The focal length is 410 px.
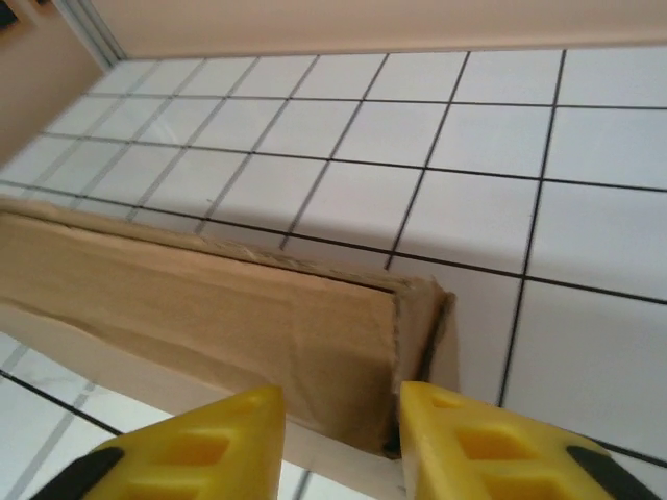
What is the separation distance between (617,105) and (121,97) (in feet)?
2.15

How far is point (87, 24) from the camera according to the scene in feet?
2.33

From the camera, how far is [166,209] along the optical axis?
44.4 centimetres

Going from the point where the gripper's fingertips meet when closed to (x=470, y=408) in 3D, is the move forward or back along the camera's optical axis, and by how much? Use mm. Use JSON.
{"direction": "back", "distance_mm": 18}

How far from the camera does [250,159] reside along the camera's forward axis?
0.46m

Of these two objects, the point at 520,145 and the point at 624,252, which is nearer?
the point at 624,252

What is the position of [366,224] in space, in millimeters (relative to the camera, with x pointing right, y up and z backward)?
(29, 26, -362)

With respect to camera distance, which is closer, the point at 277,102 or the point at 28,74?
the point at 277,102

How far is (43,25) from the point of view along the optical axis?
67.1 centimetres

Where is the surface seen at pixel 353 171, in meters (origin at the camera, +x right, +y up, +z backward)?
(0.020, 0.082, -0.406)

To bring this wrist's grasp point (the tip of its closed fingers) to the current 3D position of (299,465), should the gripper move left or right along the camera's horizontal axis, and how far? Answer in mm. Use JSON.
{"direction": "left", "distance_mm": 23}

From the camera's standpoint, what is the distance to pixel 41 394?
1.110ft

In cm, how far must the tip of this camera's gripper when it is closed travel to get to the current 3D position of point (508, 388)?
20.0

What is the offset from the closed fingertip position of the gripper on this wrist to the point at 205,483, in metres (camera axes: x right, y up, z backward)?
(-0.019, 0.003, 0.038)

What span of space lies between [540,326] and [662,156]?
18.7 centimetres

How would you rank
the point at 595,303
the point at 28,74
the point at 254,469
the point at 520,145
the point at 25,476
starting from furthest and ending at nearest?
the point at 28,74 → the point at 520,145 → the point at 25,476 → the point at 595,303 → the point at 254,469

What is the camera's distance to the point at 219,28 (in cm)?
63.8

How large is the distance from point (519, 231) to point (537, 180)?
0.06 metres

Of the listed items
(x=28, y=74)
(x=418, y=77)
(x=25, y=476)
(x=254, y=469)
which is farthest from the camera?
(x=28, y=74)

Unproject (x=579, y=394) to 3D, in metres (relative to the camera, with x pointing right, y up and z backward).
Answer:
(0.147, -0.083, -0.243)

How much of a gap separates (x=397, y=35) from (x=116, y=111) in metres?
0.42

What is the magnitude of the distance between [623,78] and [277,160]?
349mm

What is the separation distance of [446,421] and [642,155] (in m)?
0.37

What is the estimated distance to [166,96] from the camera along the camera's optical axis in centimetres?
60.2

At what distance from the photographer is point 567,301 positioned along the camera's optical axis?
0.28 metres

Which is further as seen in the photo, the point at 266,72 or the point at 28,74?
the point at 28,74

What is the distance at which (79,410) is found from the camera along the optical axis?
319 millimetres
